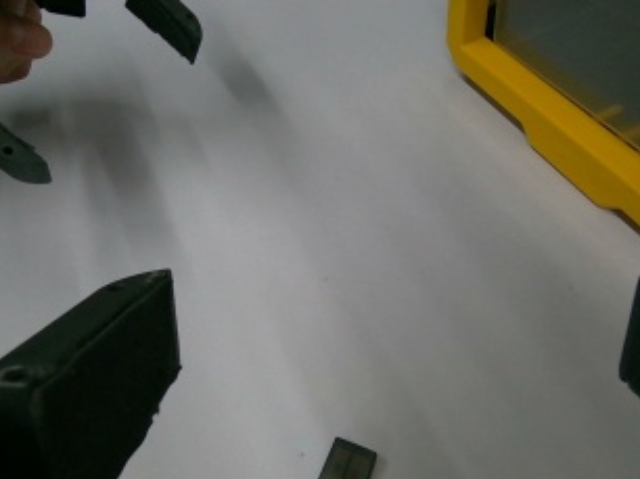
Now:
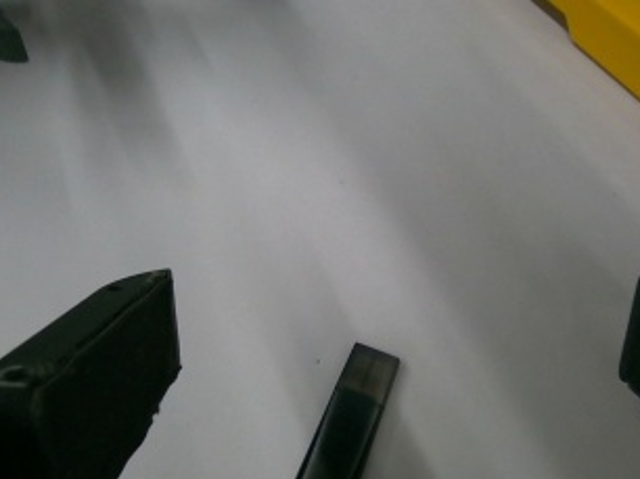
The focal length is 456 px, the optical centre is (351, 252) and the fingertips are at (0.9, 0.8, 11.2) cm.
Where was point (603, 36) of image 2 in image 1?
[554, 144]
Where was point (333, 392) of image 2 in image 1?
out of view
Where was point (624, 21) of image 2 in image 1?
[570, 134]
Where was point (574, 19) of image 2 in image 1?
[529, 127]
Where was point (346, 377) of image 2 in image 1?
[327, 472]
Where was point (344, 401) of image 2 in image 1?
out of view
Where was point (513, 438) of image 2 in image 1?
out of view
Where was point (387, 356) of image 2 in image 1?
[365, 450]
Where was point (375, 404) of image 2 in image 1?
out of view
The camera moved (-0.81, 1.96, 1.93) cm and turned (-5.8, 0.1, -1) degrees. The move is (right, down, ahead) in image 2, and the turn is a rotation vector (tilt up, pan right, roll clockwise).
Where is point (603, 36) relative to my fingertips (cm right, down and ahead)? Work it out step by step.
In image 1: (554, 144)
Lens distortion: small
Corrected for the turn = (554, 144) rotated by (5.8, -0.1, 1) degrees = (561, 98)
Disparity in y = 98 − 36 = 62 px
Pixels from centre = 98 − 252 = -154 px
Depth = (focal length × move down − pixels from centre × move ahead) ÷ disparity = (456 × 1.96 − (-154) × 1.93) ÷ 62 = (893.76 − (-297.22)) ÷ 62 = 1190.98 ÷ 62 = 19.2 cm
Right of the camera = (x − centre x) × depth ÷ focal length = (603 − 351) × 19.2 ÷ 456 = 10.6 cm
Down from the camera = (y − centre y) × depth ÷ focal length = (36 − 252) × 19.2 ÷ 456 = -9.1 cm
From the fingertips = (right, down, depth) − fingertips = (10.6, -9.1, 19.2) − (0.9, 0.8, 11.2) = (9.7, -9.9, 8.0) cm
Between the fingers? no
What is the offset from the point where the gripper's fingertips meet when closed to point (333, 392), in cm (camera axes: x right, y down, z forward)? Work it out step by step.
In image 1: out of view, so can't triangulate
Estimated depth ≈ 14.1 cm
Right of the camera = (x − centre x) × depth ÷ focal length = (333 − 351) × 14.1 ÷ 456 = -0.6 cm
Down from the camera = (y − centre y) × depth ÷ focal length = (392 − 252) × 14.1 ÷ 456 = 4.3 cm
From the fingertips = (right, down, depth) − fingertips = (-0.6, 4.3, 14.1) − (0.9, 0.8, 11.2) = (-1.5, 3.5, 2.9) cm
Between the fingers? no
